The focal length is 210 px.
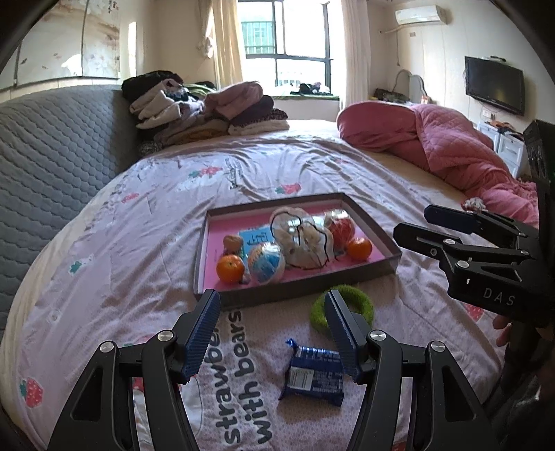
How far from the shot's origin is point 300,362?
7.23 inches

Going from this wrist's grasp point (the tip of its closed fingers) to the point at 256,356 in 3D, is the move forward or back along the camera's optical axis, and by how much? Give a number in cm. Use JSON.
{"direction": "forward", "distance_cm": 8.1}

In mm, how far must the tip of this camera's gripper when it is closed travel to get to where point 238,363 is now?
132

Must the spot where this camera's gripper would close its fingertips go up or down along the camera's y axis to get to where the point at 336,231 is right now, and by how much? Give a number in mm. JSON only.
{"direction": "up", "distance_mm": 46}

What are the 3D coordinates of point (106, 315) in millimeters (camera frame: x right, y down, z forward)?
(-257, 118, 238)

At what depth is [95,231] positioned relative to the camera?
1.372 feet

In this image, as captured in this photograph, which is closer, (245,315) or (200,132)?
(245,315)

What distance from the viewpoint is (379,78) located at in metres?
2.31

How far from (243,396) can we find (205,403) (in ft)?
0.14

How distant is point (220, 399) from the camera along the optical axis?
170mm

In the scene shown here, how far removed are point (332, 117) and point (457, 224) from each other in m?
3.17

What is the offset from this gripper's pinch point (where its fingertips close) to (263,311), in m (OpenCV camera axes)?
(-0.014, 0.058, 0.132)

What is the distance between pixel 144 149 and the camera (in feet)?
3.55

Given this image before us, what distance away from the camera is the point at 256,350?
0.711ft

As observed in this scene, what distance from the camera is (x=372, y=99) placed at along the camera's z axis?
2.44m

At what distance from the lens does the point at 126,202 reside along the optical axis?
20.88 inches

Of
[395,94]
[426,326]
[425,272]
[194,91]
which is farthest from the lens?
[395,94]

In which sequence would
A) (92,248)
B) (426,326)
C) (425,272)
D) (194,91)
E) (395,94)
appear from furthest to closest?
(395,94), (194,91), (92,248), (425,272), (426,326)

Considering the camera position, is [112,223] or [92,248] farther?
[112,223]

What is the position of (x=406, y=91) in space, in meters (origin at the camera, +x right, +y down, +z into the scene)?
(2.082, -2.313, 2.298)

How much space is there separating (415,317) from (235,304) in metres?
0.24

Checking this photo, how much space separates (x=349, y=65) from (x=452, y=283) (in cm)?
326.9

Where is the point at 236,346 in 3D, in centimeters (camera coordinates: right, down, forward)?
(-4.3, 12.4, 22.1)

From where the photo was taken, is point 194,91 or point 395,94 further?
point 395,94

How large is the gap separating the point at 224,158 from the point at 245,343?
69.7cm

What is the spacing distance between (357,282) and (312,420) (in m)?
0.20

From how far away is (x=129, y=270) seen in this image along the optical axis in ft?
1.03
